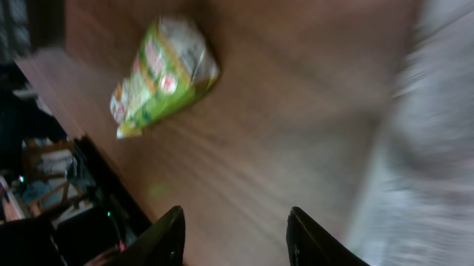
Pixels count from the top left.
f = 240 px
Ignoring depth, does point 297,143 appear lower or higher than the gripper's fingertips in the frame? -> higher
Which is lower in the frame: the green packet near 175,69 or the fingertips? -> the fingertips
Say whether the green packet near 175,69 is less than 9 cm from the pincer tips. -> no
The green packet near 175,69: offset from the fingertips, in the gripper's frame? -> 4.2 cm to the left, 4.1 cm up, 9.9 cm forward
